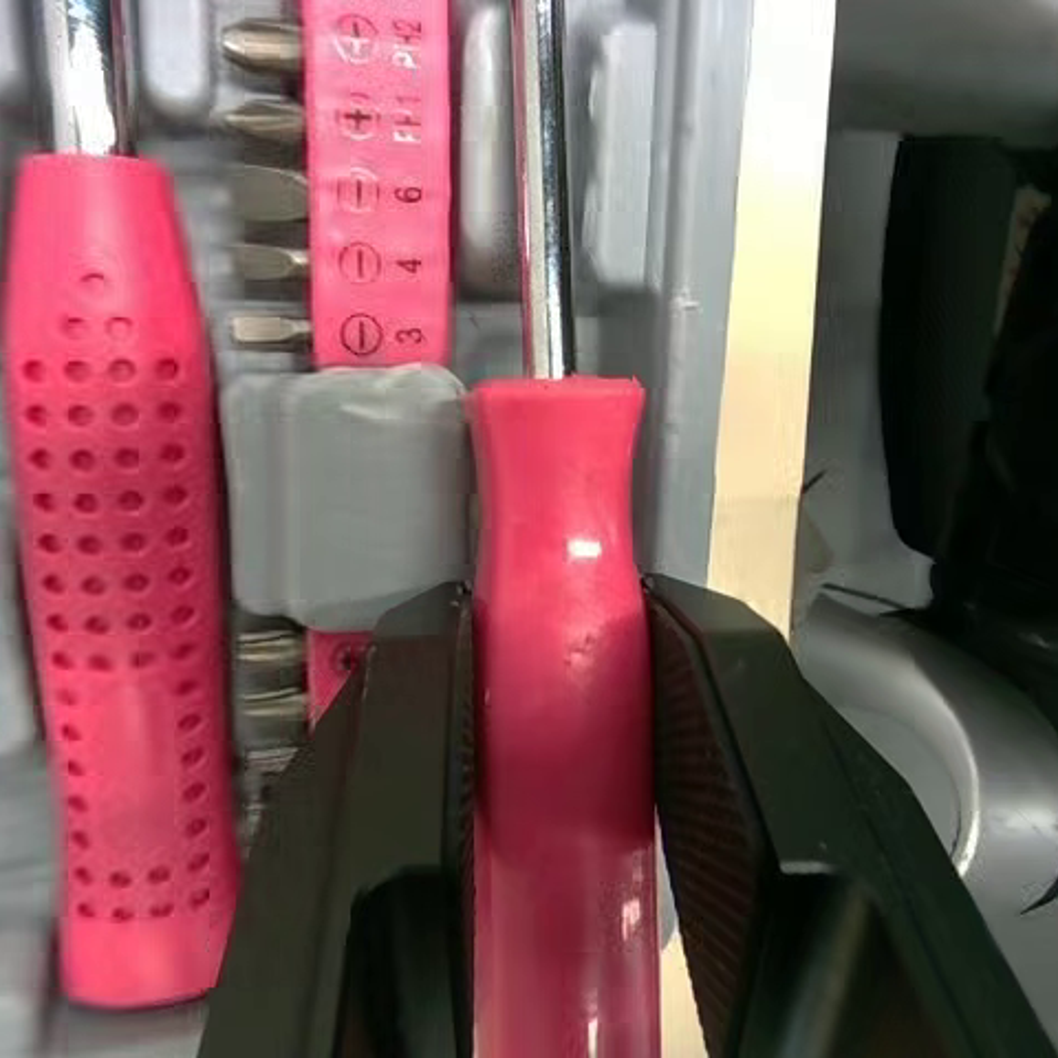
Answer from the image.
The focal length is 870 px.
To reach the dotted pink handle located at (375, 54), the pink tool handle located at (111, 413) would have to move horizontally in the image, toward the right.
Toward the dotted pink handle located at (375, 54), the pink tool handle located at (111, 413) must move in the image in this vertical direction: up.
